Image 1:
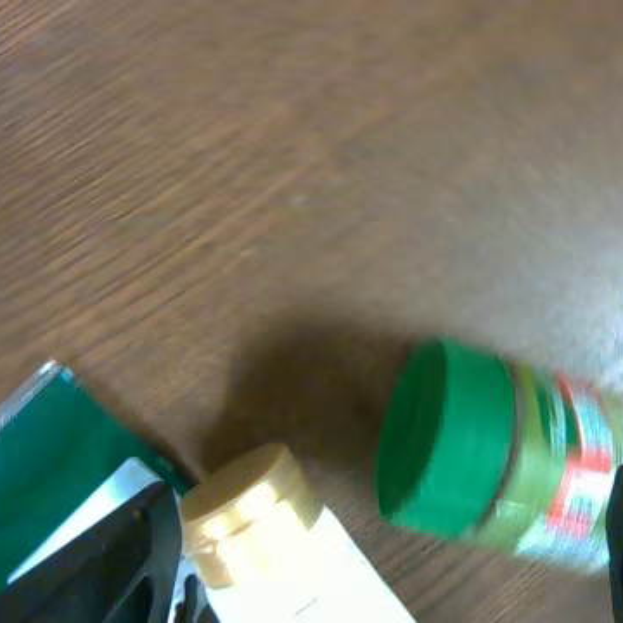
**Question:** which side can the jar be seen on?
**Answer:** right

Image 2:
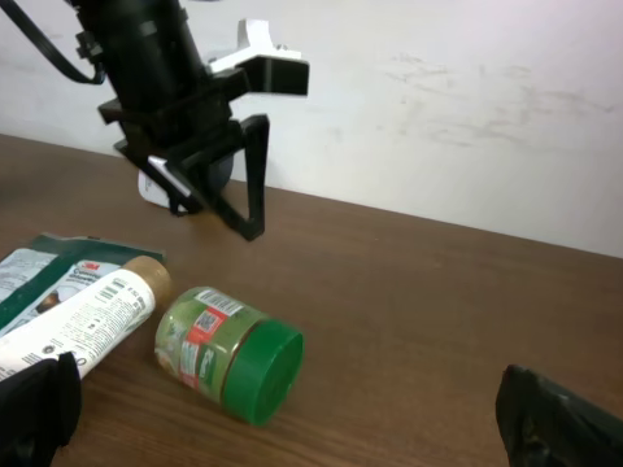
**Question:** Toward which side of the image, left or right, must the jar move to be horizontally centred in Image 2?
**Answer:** right

